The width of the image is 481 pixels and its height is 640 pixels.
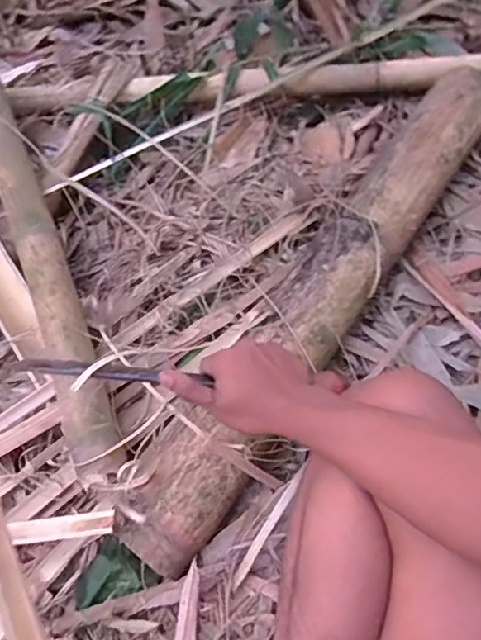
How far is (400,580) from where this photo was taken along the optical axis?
43.6 cm

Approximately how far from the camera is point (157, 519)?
1.947 ft

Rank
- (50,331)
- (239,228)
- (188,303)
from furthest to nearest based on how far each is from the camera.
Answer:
(239,228)
(188,303)
(50,331)

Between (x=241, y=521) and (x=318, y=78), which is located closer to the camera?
(x=241, y=521)

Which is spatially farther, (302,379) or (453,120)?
(453,120)

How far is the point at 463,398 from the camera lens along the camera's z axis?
677 mm

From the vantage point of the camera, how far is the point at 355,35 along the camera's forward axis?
1.00 m

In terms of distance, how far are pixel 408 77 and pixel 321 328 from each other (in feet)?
1.82

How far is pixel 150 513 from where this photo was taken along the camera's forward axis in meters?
0.59

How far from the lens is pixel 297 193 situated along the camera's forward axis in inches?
33.49

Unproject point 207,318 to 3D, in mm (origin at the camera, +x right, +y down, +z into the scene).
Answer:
(-51, -2, 803)

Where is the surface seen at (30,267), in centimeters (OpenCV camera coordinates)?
(-30.7, -7.6, 77.2)

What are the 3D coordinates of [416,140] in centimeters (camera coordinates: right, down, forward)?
(26.0, -26.6, 81.3)

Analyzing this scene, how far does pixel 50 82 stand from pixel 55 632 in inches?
38.25

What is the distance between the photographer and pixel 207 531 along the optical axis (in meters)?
0.62

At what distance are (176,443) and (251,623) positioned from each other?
0.22 m

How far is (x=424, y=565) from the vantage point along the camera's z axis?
16.80 inches

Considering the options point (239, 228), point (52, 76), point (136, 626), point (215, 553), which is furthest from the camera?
point (52, 76)

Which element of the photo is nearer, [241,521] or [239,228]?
[241,521]

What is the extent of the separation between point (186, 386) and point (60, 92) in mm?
749

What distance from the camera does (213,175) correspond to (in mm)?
959

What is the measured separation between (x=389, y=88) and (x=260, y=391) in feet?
2.40

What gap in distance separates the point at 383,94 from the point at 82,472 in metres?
0.83
